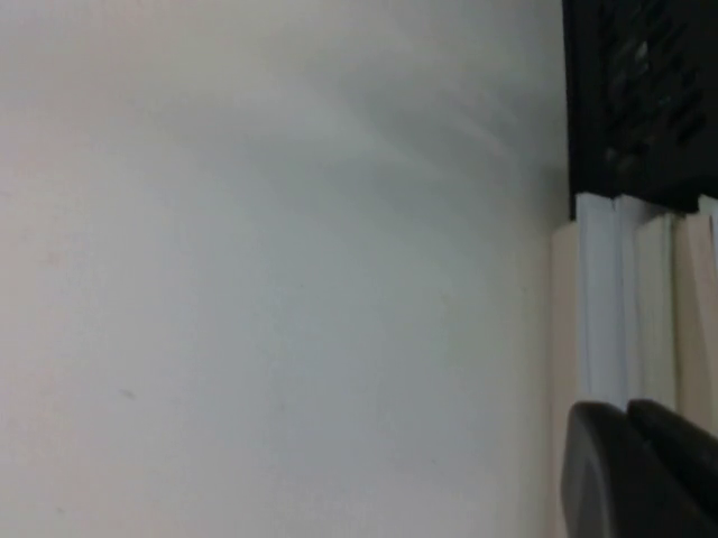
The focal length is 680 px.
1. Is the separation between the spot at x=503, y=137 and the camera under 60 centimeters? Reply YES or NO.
YES
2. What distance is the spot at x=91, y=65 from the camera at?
32.3 centimeters from the camera.
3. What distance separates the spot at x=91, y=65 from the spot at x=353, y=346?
That's roughly 18.3 centimeters.
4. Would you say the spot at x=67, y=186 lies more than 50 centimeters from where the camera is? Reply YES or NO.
NO
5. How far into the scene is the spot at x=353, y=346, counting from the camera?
The camera is 33.0 centimeters from the spot at x=353, y=346.
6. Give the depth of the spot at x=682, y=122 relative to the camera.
About 32.6 centimeters.
